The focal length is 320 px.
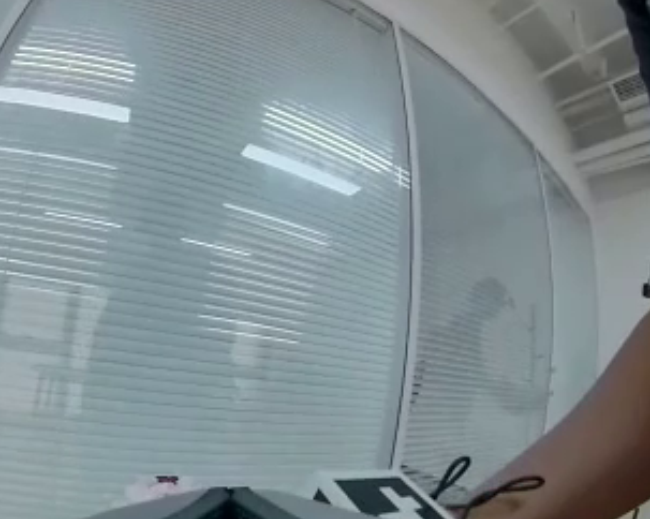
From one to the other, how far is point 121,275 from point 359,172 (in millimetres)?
641

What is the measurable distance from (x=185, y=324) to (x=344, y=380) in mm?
391

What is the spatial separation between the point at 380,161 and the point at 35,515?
1157mm

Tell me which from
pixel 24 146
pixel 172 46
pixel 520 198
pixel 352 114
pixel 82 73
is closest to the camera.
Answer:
pixel 24 146

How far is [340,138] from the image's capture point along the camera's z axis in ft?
2.882

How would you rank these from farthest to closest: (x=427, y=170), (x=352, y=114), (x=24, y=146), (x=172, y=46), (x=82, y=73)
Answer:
(x=427, y=170) > (x=352, y=114) > (x=172, y=46) > (x=82, y=73) > (x=24, y=146)

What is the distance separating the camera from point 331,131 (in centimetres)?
86.9

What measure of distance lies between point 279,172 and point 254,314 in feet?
1.085

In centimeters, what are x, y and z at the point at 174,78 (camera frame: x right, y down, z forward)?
(-30.8, -42.5, 65.6)

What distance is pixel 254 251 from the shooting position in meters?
0.665

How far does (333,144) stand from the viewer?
0.860 m

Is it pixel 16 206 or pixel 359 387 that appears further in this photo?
pixel 359 387

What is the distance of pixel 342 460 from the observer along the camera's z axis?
691 millimetres

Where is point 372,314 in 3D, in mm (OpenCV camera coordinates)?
(118, 132, 813)

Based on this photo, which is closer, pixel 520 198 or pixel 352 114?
pixel 352 114

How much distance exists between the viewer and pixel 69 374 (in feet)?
1.345

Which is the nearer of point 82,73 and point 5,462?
point 5,462

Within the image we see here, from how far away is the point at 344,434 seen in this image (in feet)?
2.314

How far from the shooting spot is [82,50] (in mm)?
544

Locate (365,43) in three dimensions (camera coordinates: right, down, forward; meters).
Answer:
(0.167, -0.731, 1.079)

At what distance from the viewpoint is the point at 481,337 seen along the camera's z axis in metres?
1.072

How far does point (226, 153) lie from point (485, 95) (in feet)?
4.600

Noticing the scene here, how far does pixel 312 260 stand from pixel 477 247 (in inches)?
26.97
